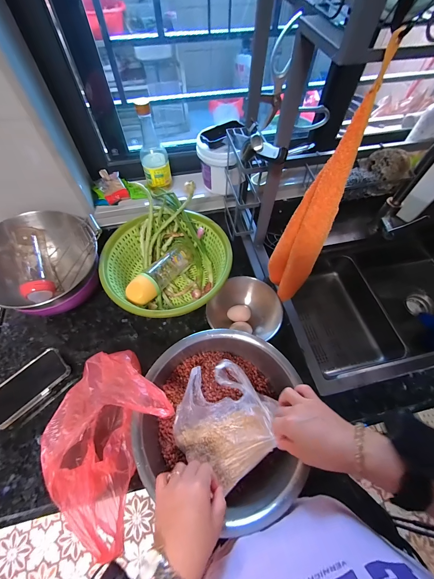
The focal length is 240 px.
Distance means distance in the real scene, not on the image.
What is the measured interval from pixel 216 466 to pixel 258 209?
1.602 feet

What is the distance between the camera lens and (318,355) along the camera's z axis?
2.274 ft

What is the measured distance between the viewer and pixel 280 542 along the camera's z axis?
29.0cm

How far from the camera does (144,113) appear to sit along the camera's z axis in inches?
20.46

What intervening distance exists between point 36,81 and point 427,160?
0.834 metres

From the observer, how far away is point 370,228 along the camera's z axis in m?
0.755

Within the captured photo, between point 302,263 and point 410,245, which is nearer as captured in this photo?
point 302,263

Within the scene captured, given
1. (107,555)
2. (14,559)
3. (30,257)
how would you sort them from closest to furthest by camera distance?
(107,555), (30,257), (14,559)

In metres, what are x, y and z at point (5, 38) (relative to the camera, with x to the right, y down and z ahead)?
(-0.318, -0.377, 0.368)

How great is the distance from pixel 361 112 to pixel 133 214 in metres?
0.570

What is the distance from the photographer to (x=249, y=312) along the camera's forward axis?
1.899 ft

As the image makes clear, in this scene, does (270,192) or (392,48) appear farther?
(270,192)

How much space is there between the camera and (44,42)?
0.431 m

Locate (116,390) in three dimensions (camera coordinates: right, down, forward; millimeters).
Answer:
(-157, 157, 382)

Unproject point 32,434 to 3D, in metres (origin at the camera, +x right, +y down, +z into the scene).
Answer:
(-0.357, 0.281, 0.474)

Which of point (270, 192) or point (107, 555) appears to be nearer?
point (107, 555)

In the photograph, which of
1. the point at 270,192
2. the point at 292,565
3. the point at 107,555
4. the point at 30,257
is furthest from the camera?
the point at 30,257

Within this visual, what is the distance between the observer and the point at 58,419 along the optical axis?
16.32 inches

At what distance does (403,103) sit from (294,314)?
1.102m

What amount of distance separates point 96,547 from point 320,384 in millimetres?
455

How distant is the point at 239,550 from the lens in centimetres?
31.2

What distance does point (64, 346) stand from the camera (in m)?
0.564

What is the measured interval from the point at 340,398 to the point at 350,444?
0.785ft
